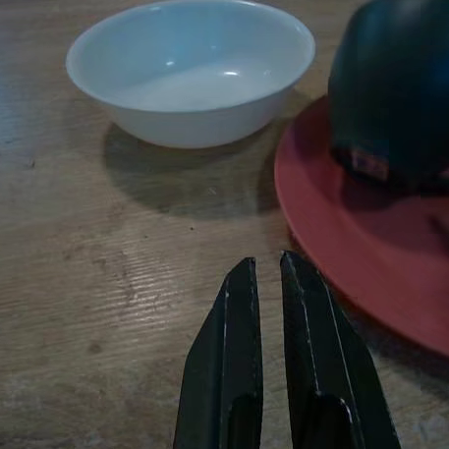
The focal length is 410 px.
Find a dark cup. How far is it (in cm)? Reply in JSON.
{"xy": [401, 134], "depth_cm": 17.9}
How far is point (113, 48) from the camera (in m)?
0.27
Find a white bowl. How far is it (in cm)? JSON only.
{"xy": [189, 73], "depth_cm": 29.7}
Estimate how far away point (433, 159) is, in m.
0.18
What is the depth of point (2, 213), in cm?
22.0
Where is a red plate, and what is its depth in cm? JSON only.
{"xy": [429, 266], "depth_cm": 18.1}
